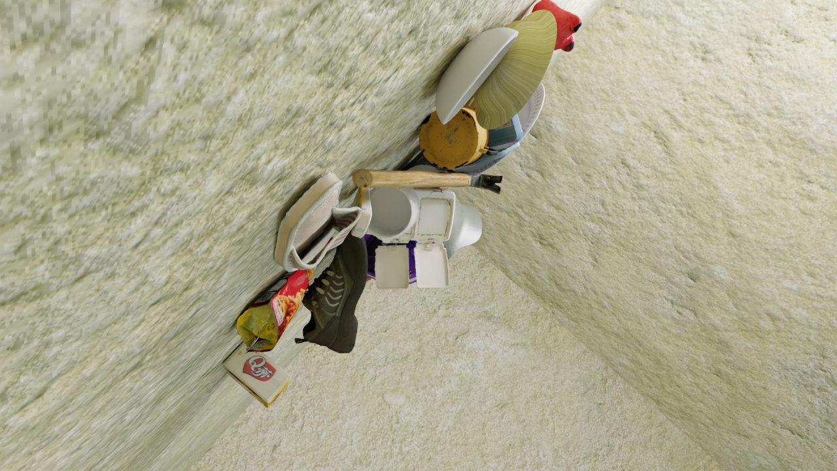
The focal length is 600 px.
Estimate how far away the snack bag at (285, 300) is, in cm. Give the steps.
Edges: (328, 250), (260, 352)
Actual size across the line of sight ≈ 19.1 cm
Size in pixels = √((328 − 260)² + (352 − 250)²) = 123 px
Depth = focal length × actual size ÷ size in pixels = 600 × 19.1 ÷ 123 = 93.2 cm
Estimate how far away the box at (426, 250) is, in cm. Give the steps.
Edges: (402, 188), (402, 288)
Actual size across the line of sight ≈ 17.6 cm
Size in pixels = 288 − 188 = 100 px
Depth = focal length × actual size ÷ size in pixels = 600 × 17.6 ÷ 100 = 105.6 cm
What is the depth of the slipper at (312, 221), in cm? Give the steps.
Edges: (342, 187), (273, 256)
Actual size across the line of sight ≈ 11.8 cm
Size in pixels = √((342 − 273)² + (256 − 187)²) = 98 px
Depth = focal length × actual size ÷ size in pixels = 600 × 11.8 ÷ 98 = 72.2 cm
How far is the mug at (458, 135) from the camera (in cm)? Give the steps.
Edges: (419, 138), (488, 138)
Actual size across the line of sight ≈ 11.2 cm
Size in pixels = 488 − 419 = 69 px
Depth = focal length × actual size ÷ size in pixels = 600 × 11.2 ÷ 69 = 97.4 cm
